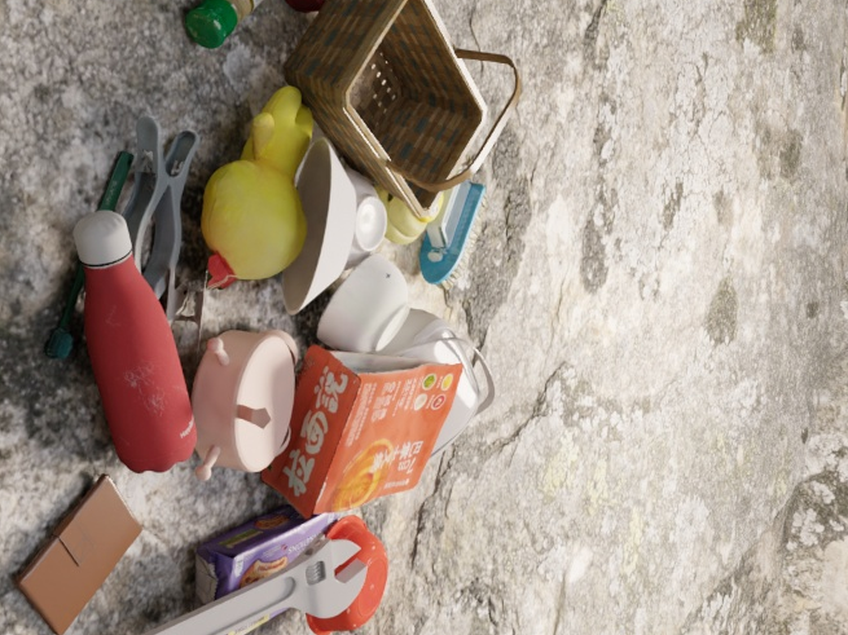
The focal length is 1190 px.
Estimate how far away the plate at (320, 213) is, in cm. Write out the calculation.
Opposite edges: (320, 136), (294, 315)
Physical size ~ 17.5 cm
Apparent size = sqrt((320 - 294)**2 + (315 - 136)**2) = 181 px
Depth = focal length * physical size / apparent size = 1190 * 17.5 / 181 = 115.1 cm
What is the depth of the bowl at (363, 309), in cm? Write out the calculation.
Opposite edges: (391, 261), (332, 349)
Physical size ~ 11.2 cm
Apparent size = sqrt((391 - 332)**2 + (349 - 261)**2) = 106 px
Depth = focal length * physical size / apparent size = 1190 * 11.2 / 106 = 125.7 cm
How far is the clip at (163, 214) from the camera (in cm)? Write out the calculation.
Opposite edges: (192, 131), (165, 312)
Physical size ~ 16.0 cm
Apparent size = sqrt((192 - 165)**2 + (312 - 131)**2) = 183 px
Depth = focal length * physical size / apparent size = 1190 * 16.0 / 183 = 104.0 cm
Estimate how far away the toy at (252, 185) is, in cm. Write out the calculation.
Opposite edges: (280, 87), (266, 279)
Physical size ~ 18.3 cm
Apparent size = sqrt((280 - 266)**2 + (279 - 87)**2) = 193 px
Depth = focal length * physical size / apparent size = 1190 * 18.3 / 193 = 112.8 cm
